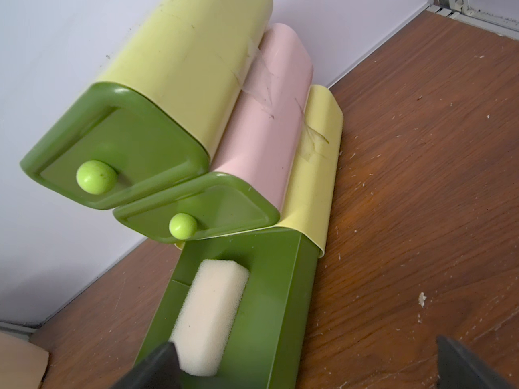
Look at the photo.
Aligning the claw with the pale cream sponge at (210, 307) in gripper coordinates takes 10.2 centimetres left and 15.7 centimetres down.
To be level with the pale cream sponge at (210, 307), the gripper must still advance 16.7 centimetres.
